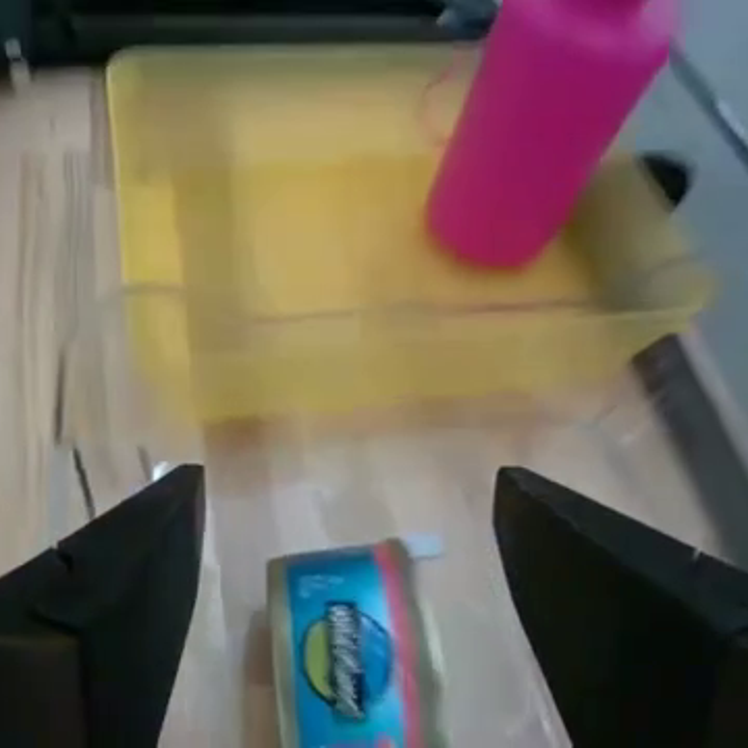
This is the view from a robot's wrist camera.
Since the small blue-labelled can at pixel column 345, row 665 won't move, the pink bottle at pixel column 535, row 125 must go to the left in the image to meet it.
Carrying the yellow bin at pixel column 348, row 358 to the pink bottle at pixel column 535, row 125 means a horizontal move to the right in the frame.
The small blue-labelled can at pixel column 345, row 665 is the target; the vertical direction the pink bottle at pixel column 535, row 125 needs to travel in the image is down.
Looking at the image, the yellow bin at pixel column 348, row 358 is positioned relative to the pink bottle at pixel column 535, row 125 in this vertical direction: down.
the yellow bin at pixel column 348, row 358 is the destination; in depth from the camera, the small blue-labelled can at pixel column 345, row 665 goes farther
Against the small blue-labelled can at pixel column 345, row 665, in depth from the camera, the pink bottle at pixel column 535, row 125 is farther.
